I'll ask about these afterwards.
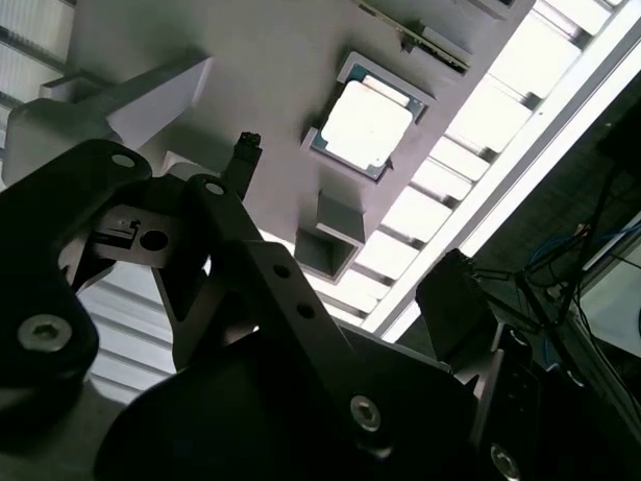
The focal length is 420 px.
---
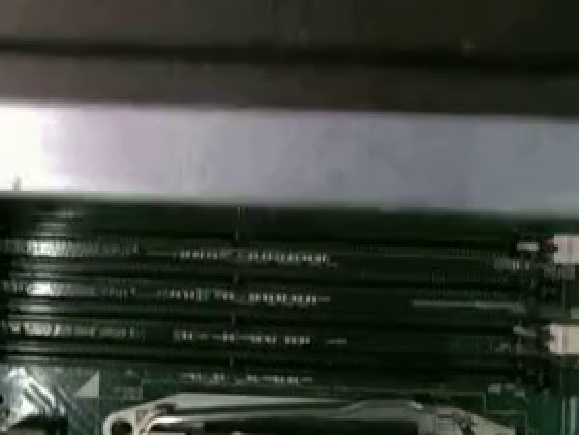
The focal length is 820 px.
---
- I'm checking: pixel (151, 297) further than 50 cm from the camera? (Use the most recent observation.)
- No.
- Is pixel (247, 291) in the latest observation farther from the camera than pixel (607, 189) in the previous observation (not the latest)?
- No.
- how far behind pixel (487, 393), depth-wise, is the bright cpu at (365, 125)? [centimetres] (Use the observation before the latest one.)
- Roughly 15.6 cm.
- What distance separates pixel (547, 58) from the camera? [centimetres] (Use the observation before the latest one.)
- Roughly 23.6 cm.
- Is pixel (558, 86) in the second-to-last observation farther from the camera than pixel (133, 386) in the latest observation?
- Yes.
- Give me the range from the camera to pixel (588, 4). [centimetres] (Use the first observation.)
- Roughly 22.0 cm.
